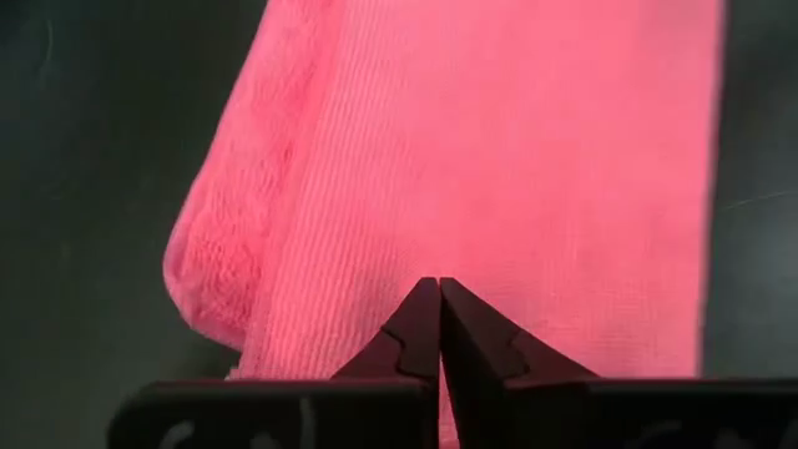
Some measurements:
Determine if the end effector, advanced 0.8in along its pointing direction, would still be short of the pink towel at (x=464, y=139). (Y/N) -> Y.
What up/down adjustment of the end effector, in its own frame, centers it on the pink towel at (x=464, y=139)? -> Move 1.4in up.
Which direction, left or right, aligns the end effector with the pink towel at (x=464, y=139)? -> I'm going with right.
